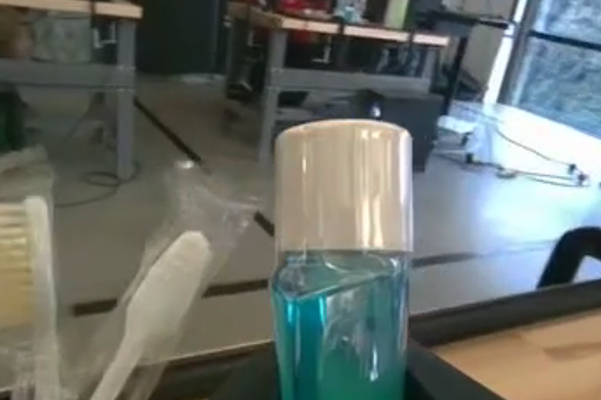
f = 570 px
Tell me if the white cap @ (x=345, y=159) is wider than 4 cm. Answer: No.
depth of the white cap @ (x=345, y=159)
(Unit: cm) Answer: 8.4 cm.
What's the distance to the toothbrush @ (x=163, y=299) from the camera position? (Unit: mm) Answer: 151 mm.
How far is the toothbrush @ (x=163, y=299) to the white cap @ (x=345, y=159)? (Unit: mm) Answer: 83 mm.
